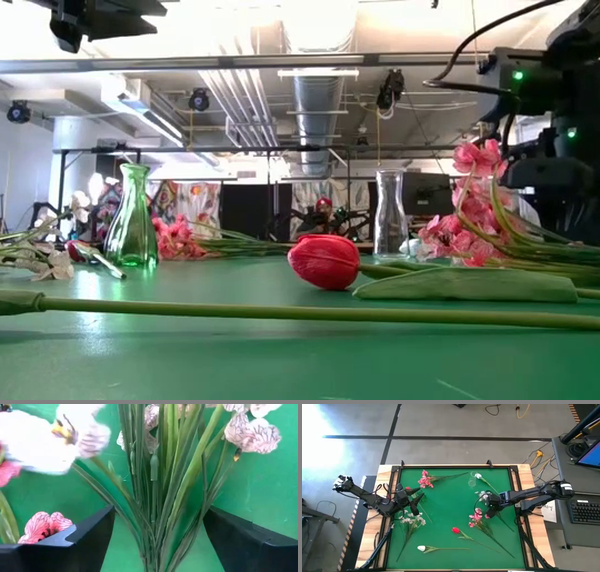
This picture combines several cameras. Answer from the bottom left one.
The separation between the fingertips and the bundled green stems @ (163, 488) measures 0.8 inches.
